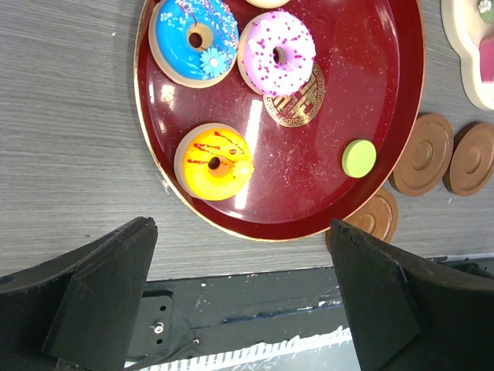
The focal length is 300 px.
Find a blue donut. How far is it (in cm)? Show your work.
Position in the image: (201, 63)
Edge pixels: (156, 40), (238, 40)
Span in the image = 238 - 156 = 82 px
True span ≈ 6.0 cm
Depth = focal length · true span / span in the image = 300 · 6.0 / 82 = 22.0 cm
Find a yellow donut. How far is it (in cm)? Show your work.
Position in the image: (208, 161)
Edge pixels: (185, 190), (240, 135)
Span in the image = √((240 - 185)² + (190 - 135)²) = 78 px
True span ≈ 6.7 cm
Depth = focal length · true span / span in the image = 300 · 6.7 / 78 = 25.8 cm
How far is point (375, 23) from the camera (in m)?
0.311
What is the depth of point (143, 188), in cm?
27.0
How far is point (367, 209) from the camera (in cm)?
37.8
